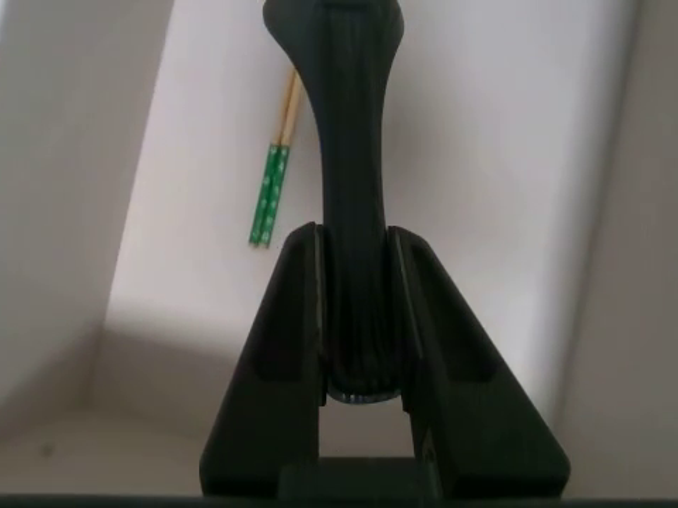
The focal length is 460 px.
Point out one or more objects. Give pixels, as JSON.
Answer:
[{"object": "utensil", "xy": [345, 113]}]

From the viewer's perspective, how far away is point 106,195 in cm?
31.1

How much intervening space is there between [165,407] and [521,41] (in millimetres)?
372

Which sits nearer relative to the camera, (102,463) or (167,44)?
(102,463)

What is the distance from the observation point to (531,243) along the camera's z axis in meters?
0.34

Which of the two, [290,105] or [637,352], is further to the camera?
[290,105]

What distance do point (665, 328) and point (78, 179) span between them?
0.33 m

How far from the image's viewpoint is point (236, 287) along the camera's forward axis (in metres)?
0.34

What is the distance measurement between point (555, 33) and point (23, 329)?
0.40 metres

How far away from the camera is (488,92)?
0.34 metres

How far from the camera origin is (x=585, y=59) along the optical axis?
1.098 ft

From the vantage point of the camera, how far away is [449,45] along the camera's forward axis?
0.34m

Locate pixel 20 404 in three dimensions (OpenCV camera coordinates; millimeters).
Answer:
(-192, 90, 269)

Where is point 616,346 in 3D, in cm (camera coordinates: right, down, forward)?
(15.3, 5.1, 26.1)

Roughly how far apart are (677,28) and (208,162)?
30.1 cm

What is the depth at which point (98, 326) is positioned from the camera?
0.34 meters

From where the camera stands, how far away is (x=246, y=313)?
0.34 meters
